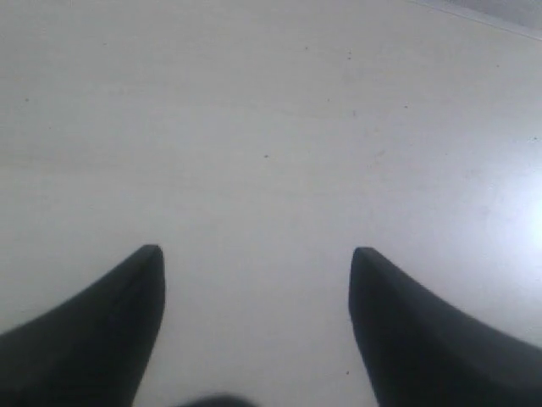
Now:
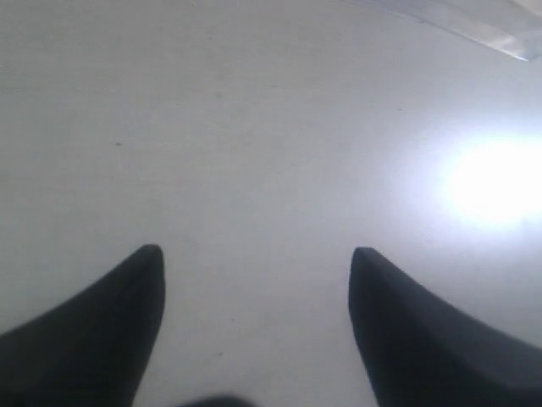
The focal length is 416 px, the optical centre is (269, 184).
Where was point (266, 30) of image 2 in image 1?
[404, 49]
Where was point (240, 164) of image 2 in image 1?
[371, 182]
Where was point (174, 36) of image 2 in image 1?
[318, 54]
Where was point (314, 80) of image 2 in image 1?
[449, 101]
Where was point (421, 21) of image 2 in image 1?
out of view
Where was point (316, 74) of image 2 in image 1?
[451, 94]
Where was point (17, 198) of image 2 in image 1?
[181, 197]
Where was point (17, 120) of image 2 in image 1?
[185, 127]
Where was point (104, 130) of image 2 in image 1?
[253, 140]
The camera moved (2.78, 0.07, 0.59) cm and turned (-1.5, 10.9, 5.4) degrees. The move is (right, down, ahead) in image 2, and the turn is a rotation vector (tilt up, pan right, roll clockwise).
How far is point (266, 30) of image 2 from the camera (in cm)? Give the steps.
Match in image 1: (404, 49)
Lens distortion: small
With the camera's turn undone = (404, 49) rotated by (1.5, -10.9, -5.4) degrees = (308, 34)
Parallax in x = 308 − 266 = 42 px
Pixels from centre = 308 − 269 = 39 px
Depth = (focal length × move right − pixels from centre × move ahead) ÷ parallax = (416 × 2.78 − 39 × 0.59) ÷ 42 = (1156.48 − 23.01) ÷ 42 = 1133.47 ÷ 42 = 27.0 cm
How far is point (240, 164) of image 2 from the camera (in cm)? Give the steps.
Match in image 1: (371, 182)
Lens distortion: small
With the camera's turn undone = (371, 182) rotated by (1.5, -10.9, -5.4) degrees = (289, 166)
Parallax in x = 289 − 240 = 49 px
Pixels from centre = 289 − 269 = 20 px
Depth = (focal length × move right − pixels from centre × move ahead) ÷ parallax = (416 × 2.78 − 20 × 0.59) ÷ 49 = (1156.48 − 11.8) ÷ 49 = 1144.68 ÷ 49 = 23.4 cm
